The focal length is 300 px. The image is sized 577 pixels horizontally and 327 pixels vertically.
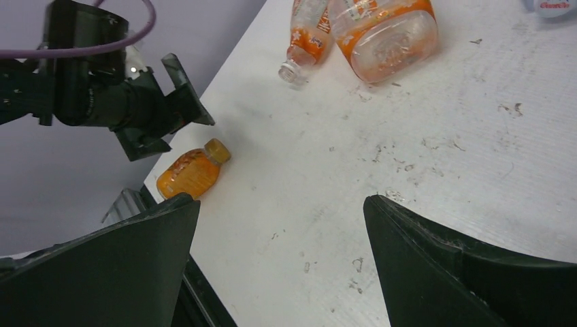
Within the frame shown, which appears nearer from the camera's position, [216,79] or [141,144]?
[141,144]

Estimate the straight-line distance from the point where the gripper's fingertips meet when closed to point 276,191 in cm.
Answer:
24.9

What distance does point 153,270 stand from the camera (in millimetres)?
101

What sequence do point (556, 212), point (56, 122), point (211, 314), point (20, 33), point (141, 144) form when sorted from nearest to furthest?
1. point (556, 212)
2. point (211, 314)
3. point (141, 144)
4. point (20, 33)
5. point (56, 122)

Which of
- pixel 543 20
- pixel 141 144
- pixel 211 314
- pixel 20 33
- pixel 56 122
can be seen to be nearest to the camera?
pixel 543 20

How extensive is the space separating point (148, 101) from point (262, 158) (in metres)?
0.170

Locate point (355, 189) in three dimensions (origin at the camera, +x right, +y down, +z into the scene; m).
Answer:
(0.078, 0.030, 0.332)

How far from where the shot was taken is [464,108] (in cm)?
29.8

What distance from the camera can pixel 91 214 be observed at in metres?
0.621

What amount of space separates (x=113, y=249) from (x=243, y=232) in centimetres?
33.0

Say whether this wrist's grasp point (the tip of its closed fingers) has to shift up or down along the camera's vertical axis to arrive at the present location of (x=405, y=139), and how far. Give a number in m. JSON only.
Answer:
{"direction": "up", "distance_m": 0.043}

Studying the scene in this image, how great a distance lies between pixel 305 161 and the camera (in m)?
0.390

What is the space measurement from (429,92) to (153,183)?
1.684ft

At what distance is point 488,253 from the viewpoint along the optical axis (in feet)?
0.243

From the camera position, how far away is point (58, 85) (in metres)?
0.281

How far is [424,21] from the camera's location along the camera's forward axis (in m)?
0.307

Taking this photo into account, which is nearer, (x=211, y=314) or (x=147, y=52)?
(x=211, y=314)

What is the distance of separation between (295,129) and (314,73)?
94mm

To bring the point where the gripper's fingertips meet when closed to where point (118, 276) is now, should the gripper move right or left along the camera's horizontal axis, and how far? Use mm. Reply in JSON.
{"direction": "left", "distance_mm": 43}

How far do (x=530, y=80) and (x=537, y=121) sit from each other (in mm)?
45

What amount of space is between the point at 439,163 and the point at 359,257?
12.3 cm

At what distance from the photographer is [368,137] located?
349mm

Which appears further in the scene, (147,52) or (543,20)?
(147,52)

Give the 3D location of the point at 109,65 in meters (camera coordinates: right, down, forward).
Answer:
(-0.186, -0.103, 0.307)

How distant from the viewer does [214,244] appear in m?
0.424

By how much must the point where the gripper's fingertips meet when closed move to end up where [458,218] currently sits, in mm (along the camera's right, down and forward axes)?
(157, 31, 112)

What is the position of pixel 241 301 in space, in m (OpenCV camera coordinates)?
(-0.054, 0.168, 0.357)
